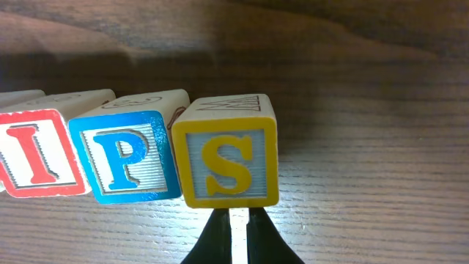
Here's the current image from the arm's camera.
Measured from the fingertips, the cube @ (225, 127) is 1.8 inches away.
